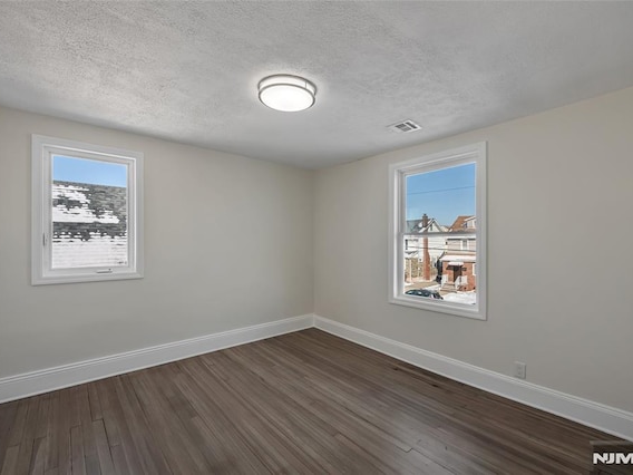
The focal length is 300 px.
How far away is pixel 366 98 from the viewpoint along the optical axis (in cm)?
238

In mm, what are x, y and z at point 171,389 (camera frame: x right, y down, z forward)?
(-1381, 1440, 2753)

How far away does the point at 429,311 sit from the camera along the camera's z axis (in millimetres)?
3374

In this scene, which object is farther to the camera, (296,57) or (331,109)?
(331,109)

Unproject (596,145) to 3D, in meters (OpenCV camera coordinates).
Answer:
(2.15, -0.71, 2.38)

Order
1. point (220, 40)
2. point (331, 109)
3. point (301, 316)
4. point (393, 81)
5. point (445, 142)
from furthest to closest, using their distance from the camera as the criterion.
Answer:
point (301, 316)
point (445, 142)
point (331, 109)
point (393, 81)
point (220, 40)

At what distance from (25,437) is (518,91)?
14.4ft

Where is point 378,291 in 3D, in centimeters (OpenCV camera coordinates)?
(80, 71, 391)

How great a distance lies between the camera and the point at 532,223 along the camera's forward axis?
2.70 m

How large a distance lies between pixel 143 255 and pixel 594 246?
414cm

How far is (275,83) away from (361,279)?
280 centimetres

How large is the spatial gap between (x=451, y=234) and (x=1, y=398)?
4.49 meters

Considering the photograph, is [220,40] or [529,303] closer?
[220,40]

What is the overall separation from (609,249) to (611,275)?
0.20 meters

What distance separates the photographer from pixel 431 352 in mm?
3325

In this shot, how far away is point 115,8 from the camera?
141cm

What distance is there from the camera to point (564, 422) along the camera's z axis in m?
2.40

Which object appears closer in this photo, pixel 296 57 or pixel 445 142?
pixel 296 57

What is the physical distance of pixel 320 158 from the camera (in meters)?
4.13

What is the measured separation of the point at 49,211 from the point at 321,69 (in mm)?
2806

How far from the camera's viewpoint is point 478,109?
2590 mm

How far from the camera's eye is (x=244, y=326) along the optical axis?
4.04m

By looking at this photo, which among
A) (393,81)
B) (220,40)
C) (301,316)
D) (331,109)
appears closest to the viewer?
(220,40)
